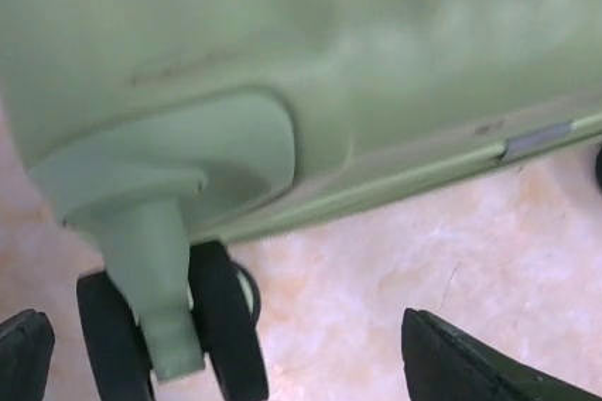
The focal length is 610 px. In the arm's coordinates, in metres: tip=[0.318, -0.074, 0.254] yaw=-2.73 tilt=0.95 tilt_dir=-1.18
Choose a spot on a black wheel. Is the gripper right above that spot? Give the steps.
Black wheel: at (116, 350)
Going straight down, the gripper lands at: (221, 318)
Error right in the picture ≈ -0.031 m
Error up in the picture ≈ -0.009 m
Picture right, in the arm's axes = (cos(yaw), sin(yaw)) = (cos(-2.73), sin(-2.73)) = (-0.916, -0.400)
Picture up, in the arm's axes = (-sin(yaw), cos(yaw)) = (0.400, -0.916)
Move = error right · picture right + error up · picture up = -0.031 · (-0.916, -0.400) + (-0.009) · (0.400, -0.916) = (0.025, 0.021) m
Goal = tip + move = (0.318, -0.074) + (0.025, 0.021) = (0.343, -0.053) m
Length of the move = √(0.025² + 0.021²) = 0.033 m
Lined up (within 0.02 m)? 0.033 ≥ 0.02, so no
